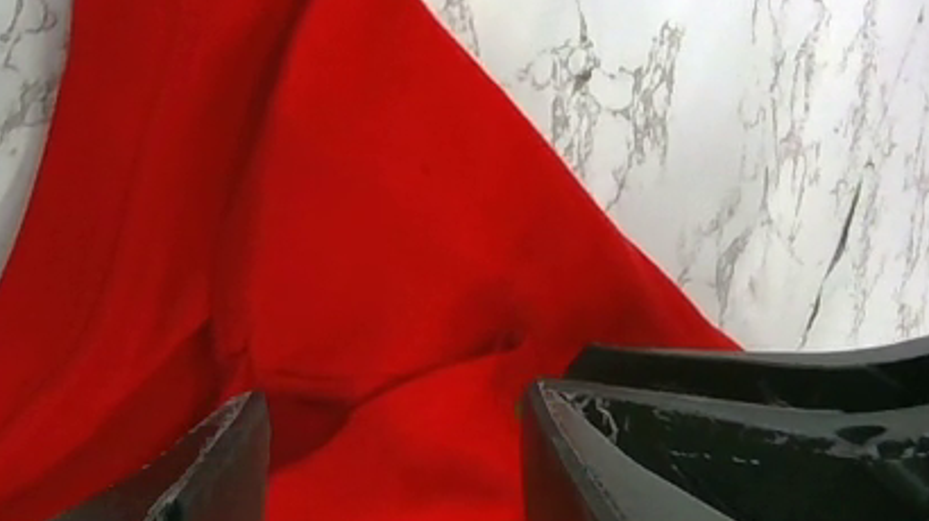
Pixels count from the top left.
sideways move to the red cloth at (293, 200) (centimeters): left by 2.4
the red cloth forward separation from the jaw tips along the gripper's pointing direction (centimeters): 7.2
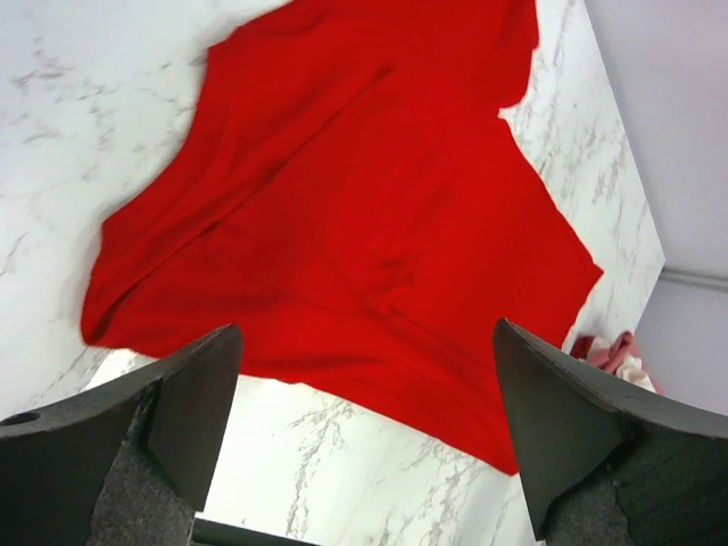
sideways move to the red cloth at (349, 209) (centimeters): left by 1.6
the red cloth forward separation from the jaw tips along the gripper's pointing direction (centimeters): 20.4
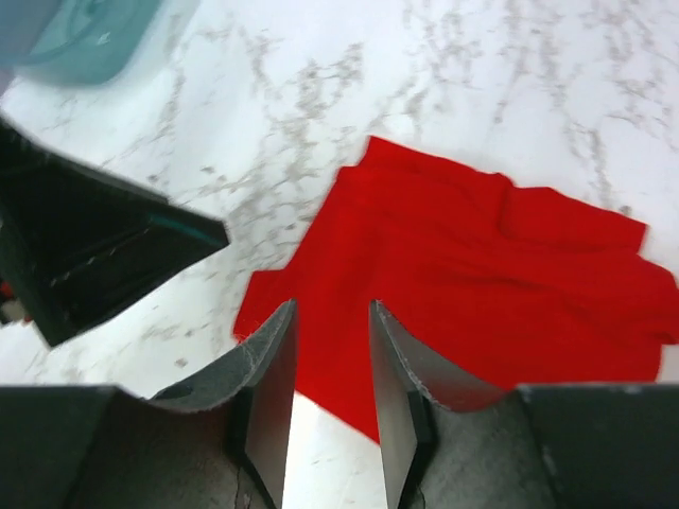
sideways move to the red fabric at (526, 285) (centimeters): right by 13.0
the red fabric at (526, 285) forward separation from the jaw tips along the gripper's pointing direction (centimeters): 8.4
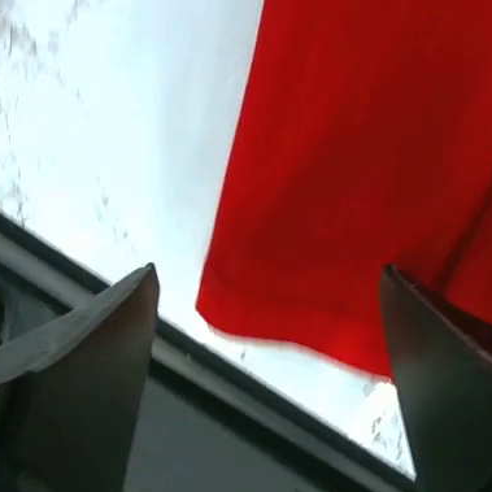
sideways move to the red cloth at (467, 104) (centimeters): right by 5.2
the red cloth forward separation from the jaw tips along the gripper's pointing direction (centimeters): 2.5
